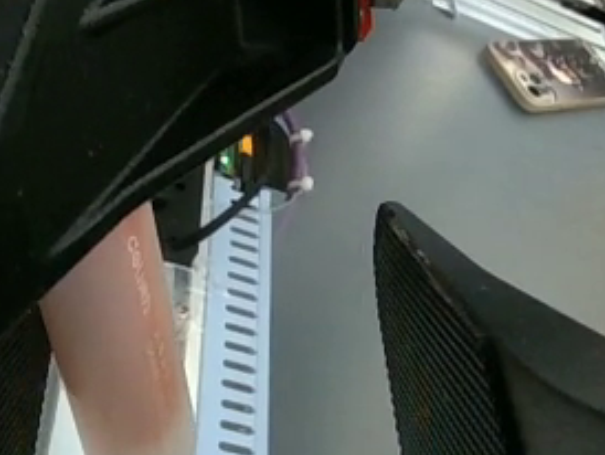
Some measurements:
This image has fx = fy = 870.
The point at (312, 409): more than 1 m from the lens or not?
no
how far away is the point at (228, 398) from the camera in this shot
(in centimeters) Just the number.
45
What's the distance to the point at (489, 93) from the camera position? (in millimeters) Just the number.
729
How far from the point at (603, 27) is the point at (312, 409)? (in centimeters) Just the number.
61
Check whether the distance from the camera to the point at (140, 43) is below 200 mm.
yes
